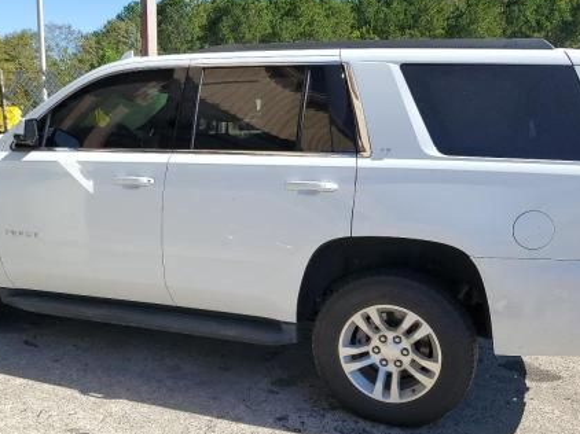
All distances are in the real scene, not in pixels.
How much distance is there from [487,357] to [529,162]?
178cm

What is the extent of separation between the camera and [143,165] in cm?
382

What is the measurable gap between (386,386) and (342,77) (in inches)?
65.1

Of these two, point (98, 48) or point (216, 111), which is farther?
point (98, 48)

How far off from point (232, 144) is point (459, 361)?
1.67 meters

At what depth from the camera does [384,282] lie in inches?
135

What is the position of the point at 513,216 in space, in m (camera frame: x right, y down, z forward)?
(1.05, 0.00, 3.19)

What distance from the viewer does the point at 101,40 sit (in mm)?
47504

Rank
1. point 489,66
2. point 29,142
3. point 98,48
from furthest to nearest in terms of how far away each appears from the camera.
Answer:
1. point 98,48
2. point 29,142
3. point 489,66

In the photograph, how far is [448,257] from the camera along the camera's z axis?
343 centimetres

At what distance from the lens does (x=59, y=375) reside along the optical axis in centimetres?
396

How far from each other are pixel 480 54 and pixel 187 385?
2.45m

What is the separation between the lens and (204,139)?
3.79 metres

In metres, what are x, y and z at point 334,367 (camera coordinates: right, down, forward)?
(0.24, 0.81, 3.54)

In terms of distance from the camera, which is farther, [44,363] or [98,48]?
[98,48]

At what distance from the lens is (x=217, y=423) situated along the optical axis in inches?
136

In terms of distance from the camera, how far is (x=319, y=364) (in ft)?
11.8

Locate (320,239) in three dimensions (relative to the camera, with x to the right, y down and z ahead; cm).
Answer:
(16, 12, 345)

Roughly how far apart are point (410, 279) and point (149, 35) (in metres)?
5.59

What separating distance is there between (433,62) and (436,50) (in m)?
0.08

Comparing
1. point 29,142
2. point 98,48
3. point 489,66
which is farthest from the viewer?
point 98,48

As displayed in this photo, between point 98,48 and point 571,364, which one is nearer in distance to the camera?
point 571,364

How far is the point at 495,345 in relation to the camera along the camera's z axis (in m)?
3.33
